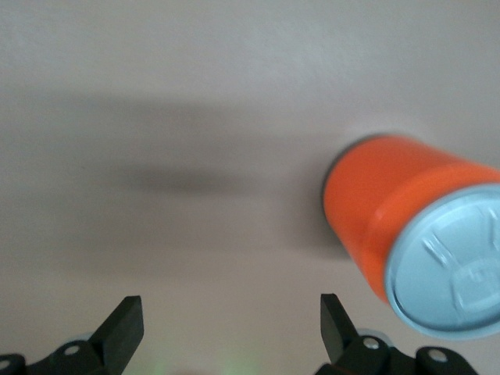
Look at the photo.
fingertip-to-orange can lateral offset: Right 15 cm.
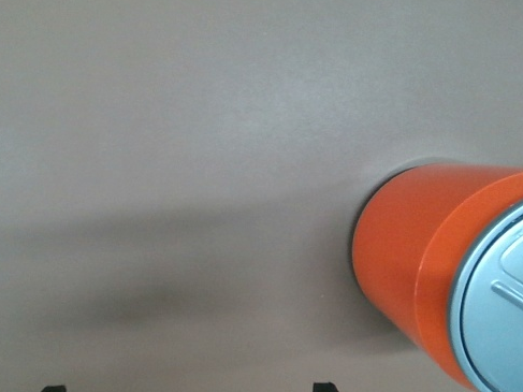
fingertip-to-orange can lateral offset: Right 17 cm.
